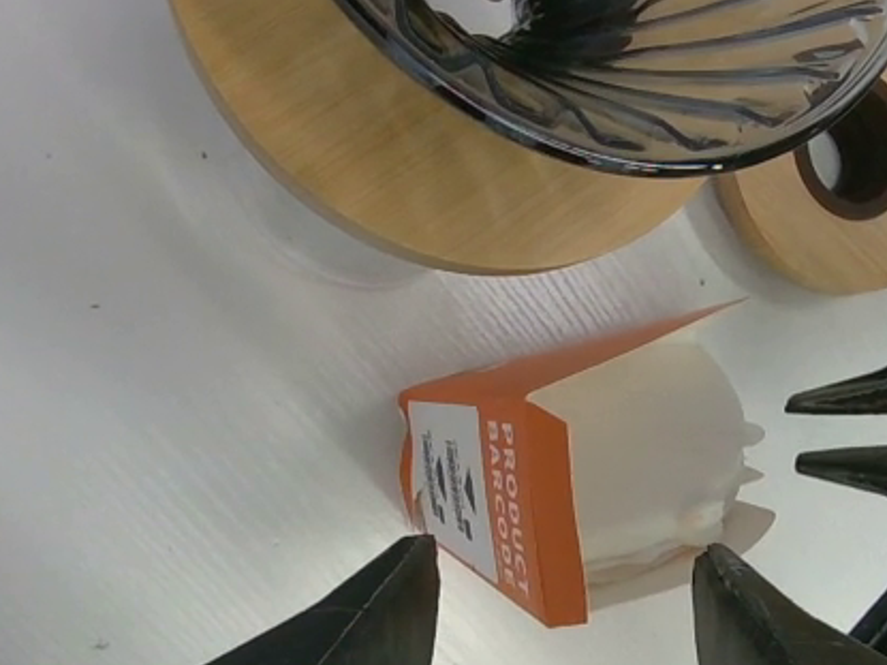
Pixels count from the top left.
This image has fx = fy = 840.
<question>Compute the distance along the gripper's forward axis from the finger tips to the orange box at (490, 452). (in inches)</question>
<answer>It's 1.5 inches.</answer>
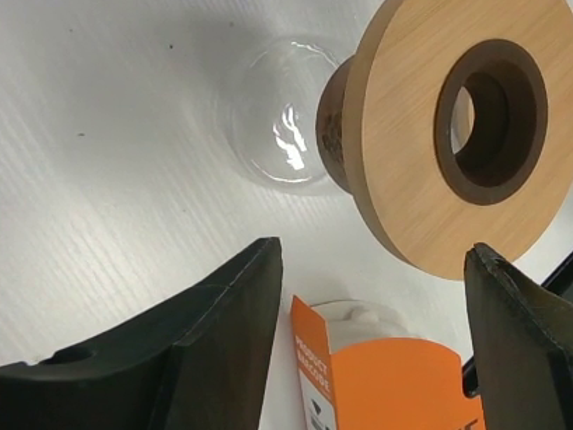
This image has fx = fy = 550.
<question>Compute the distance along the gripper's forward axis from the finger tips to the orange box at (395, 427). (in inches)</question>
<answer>It's 0.8 inches.</answer>
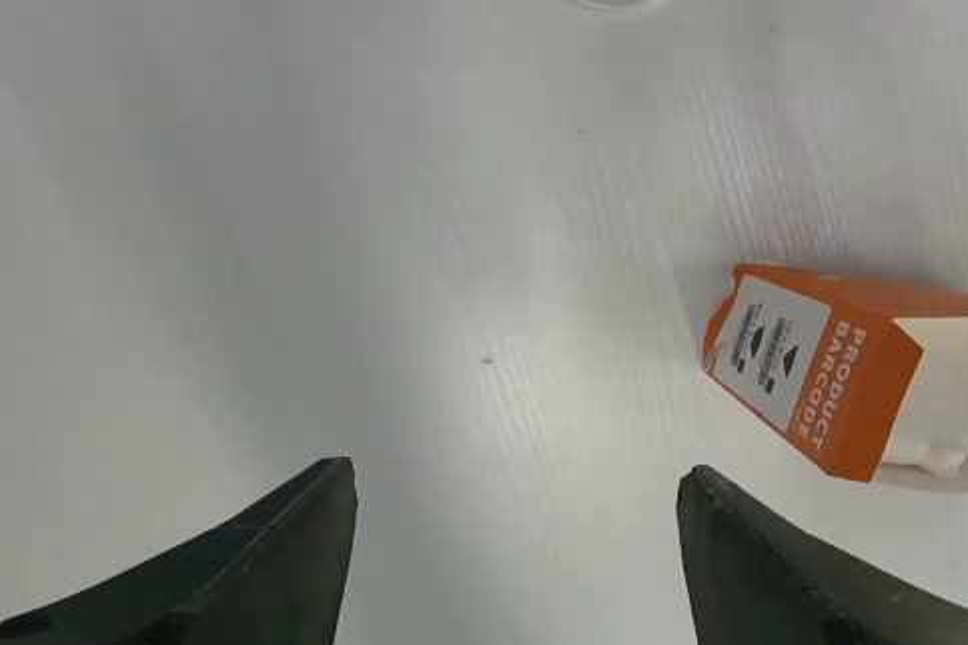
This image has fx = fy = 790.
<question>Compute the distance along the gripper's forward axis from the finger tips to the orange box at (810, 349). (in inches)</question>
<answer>It's 4.1 inches.</answer>
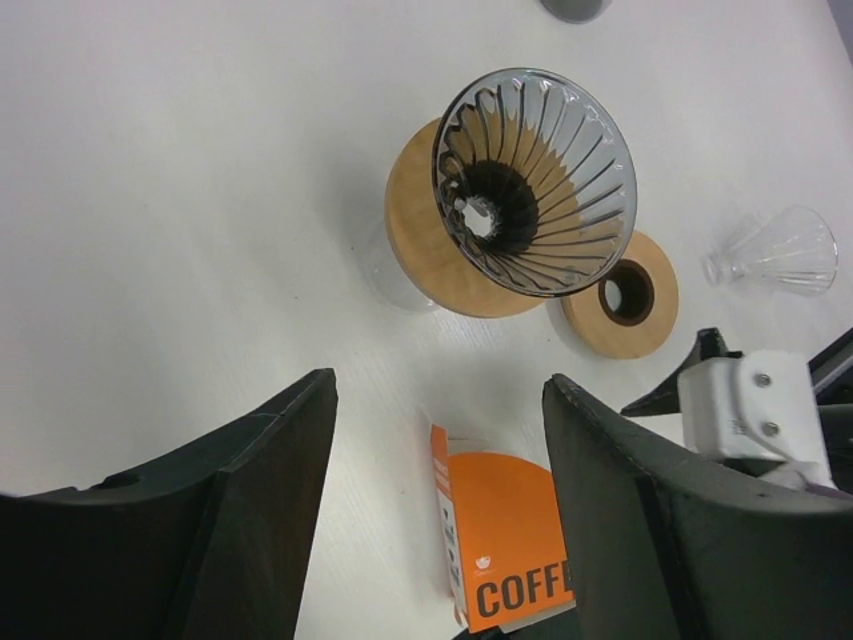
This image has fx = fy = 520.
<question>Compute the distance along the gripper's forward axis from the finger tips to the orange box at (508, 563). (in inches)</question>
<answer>It's 1.1 inches.</answer>
